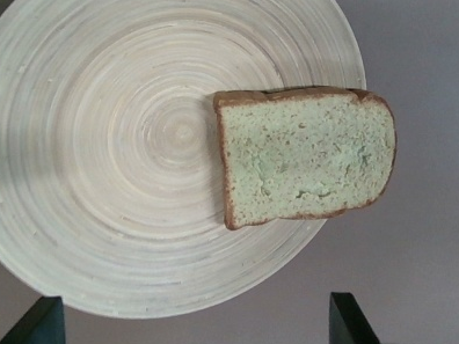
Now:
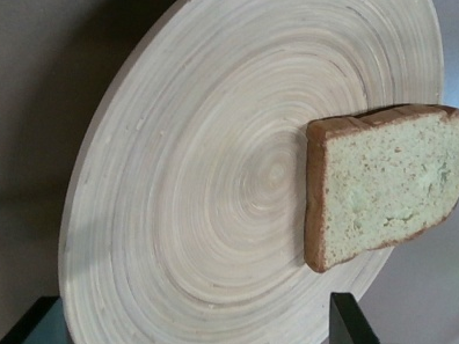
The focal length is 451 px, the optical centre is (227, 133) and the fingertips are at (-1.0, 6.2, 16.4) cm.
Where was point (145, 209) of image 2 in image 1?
[42, 137]
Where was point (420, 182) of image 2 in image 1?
[333, 161]
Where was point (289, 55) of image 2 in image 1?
[178, 30]
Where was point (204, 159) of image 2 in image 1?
[102, 108]
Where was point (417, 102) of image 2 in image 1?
[338, 85]
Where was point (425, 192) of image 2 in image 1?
[343, 172]
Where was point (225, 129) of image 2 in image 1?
[121, 86]
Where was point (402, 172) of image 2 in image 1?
[311, 147]
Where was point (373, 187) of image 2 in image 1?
[278, 157]
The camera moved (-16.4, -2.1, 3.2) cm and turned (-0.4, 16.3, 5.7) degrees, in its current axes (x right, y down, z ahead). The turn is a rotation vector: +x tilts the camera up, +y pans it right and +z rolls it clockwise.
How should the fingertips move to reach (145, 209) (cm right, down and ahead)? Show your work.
In image 1: (42, 137)
Lens distortion: small
Corrected for the turn = (42, 137) rotated by (0.4, -16.3, -5.7) degrees = (-131, 163)
Shift in x = -131 - 145 = -276 px
Pixels from centre = -131 - 227 = -358 px
Depth = (focal length * move right - pixels from centre * move ahead) / shift = (451 * (-16.4) - (-358) * 3.2) / (-276) = (-7396.4 - (-1145.6)) / (-276) = -6250.8 / (-276) = 22.6 cm
Right of the camera = (x - centre x) * depth / focal length = (145 - 227) * 22.6 / 451 = -4.1 cm
Down from the camera = (y - centre y) * depth / focal length = (209 - 133) * 22.6 / 451 = 3.8 cm
Offset = (right, down, depth) - fingertips = (-4.1, 3.8, 22.6) - (-1.0, 6.2, 16.4) = (-3.1, -2.4, 6.2) cm
Would the fingertips close on that exact spot? no
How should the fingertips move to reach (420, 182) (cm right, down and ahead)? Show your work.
In image 1: (333, 161)
Lens distortion: small
Corrected for the turn = (333, 161) rotated by (0.4, -16.3, -5.7) degrees = (205, 153)
Shift in x = 205 - 420 = -215 px
Pixels from centre = 205 - 227 = -22 px
Depth = (focal length * move right - pixels from centre * move ahead) / shift = (451 * (-16.4) - (-22) * 3.2) / (-215) = (-7396.4 - (-70.4)) / (-215) = -7326 / (-215) = 34.1 cm
Right of the camera = (x - centre x) * depth / focal length = (420 - 227) * 34.1 / 451 = 14.6 cm
Down from the camera = (y - centre y) * depth / focal length = (182 - 133) * 34.1 / 451 = 3.7 cm
Offset = (right, down, depth) - fingertips = (14.6, 3.7, 34.1) - (-1.0, 6.2, 16.4) = (15.6, -2.5, 17.7) cm
Would the fingertips close on that exact spot? no
